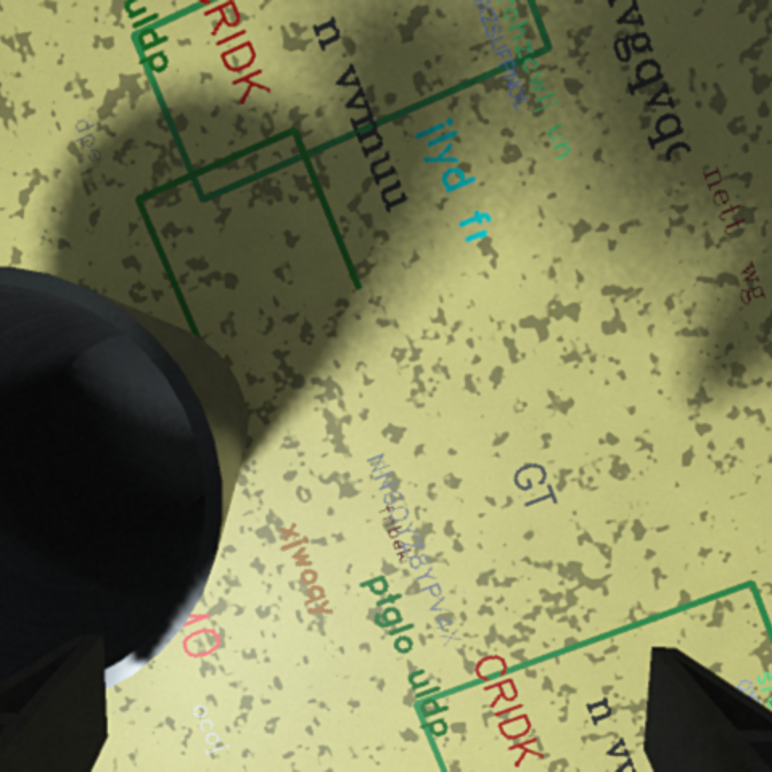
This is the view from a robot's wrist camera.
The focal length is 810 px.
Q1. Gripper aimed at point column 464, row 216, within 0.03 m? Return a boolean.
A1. false

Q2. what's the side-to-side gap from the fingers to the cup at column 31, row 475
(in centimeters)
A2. 8.4 cm to the left

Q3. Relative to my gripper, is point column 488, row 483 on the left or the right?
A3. right

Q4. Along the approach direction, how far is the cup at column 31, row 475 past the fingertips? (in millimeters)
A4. ~74 mm

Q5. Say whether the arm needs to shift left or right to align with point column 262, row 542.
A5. left

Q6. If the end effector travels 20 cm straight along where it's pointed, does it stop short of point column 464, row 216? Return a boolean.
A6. false

